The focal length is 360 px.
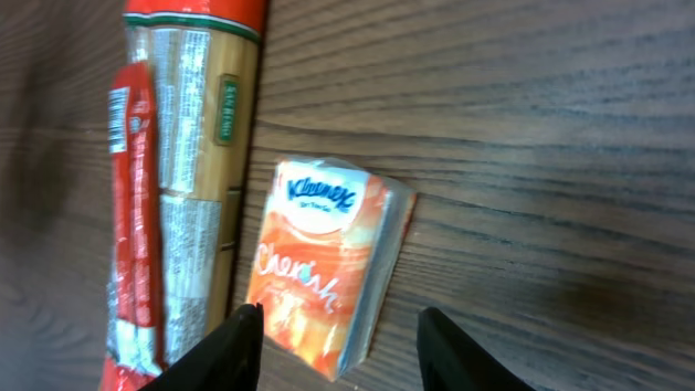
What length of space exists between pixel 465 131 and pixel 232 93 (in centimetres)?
10.8

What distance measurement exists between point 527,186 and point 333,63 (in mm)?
96

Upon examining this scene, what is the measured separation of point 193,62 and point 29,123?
300mm

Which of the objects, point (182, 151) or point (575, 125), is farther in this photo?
point (182, 151)

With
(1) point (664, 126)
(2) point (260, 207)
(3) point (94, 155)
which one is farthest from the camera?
(3) point (94, 155)

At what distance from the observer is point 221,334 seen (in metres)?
0.07

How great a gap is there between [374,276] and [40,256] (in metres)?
0.35

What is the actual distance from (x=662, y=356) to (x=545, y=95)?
0.08 meters

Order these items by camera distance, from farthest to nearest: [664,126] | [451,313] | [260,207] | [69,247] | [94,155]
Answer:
[69,247] > [94,155] > [260,207] > [451,313] > [664,126]

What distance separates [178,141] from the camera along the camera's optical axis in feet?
0.54

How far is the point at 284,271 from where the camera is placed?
134mm

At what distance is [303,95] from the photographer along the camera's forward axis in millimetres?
168

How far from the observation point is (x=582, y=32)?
0.11m

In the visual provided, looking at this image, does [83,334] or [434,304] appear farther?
[83,334]

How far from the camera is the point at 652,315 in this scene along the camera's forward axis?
0.10 metres

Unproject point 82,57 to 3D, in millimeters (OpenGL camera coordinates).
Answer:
(-217, 112, -286)

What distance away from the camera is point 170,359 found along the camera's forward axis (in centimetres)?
17.2

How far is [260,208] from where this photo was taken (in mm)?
182

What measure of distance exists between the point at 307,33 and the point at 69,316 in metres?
0.30

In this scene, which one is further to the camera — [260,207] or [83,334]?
[83,334]

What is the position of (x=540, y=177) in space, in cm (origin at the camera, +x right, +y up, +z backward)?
(6.3, 0.6, -11.7)

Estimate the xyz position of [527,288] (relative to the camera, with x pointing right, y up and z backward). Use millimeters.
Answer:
(60, -31, -119)

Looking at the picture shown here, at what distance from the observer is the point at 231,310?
0.631 feet
